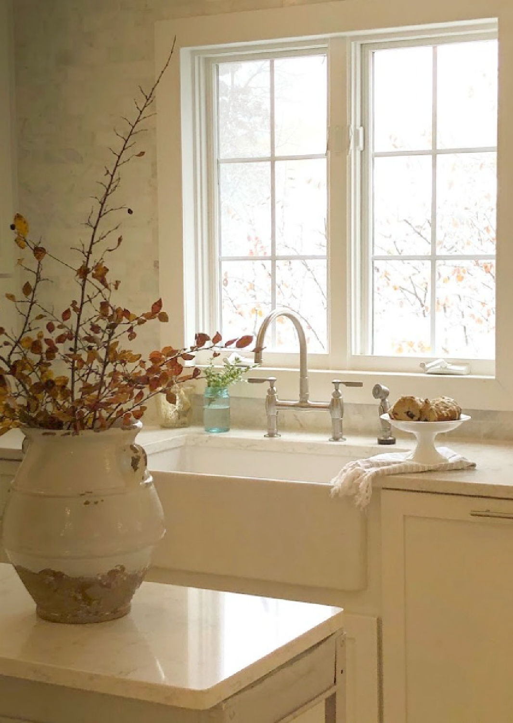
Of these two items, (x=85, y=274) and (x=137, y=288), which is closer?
(x=85, y=274)

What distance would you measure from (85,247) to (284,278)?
811 mm

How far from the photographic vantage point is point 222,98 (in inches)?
146

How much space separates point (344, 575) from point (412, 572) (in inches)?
7.4

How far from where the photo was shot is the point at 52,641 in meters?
1.42

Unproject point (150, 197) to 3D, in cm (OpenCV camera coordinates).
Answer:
(-38, -58, 369)

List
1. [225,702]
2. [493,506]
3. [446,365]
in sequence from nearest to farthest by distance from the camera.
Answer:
[225,702], [493,506], [446,365]

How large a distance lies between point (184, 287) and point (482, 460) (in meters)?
1.27

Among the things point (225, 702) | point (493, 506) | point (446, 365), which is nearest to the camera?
point (225, 702)

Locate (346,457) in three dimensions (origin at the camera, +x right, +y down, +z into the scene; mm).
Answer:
(278, 296, 3236)

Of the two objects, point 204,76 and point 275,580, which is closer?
point 275,580

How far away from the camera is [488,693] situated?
263 centimetres

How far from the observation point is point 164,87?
364cm

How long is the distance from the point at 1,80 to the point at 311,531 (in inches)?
82.3

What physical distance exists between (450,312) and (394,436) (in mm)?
445

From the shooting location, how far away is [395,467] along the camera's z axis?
2.70 m

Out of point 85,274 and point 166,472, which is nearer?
point 85,274

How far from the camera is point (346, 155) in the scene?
3441 millimetres

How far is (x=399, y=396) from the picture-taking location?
3.36 metres

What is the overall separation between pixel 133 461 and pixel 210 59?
2505 millimetres

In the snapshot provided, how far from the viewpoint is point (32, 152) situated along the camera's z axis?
12.8 ft

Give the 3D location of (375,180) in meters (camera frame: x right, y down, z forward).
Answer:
(0.40, -0.60, 3.48)

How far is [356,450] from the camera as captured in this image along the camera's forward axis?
3.21 metres
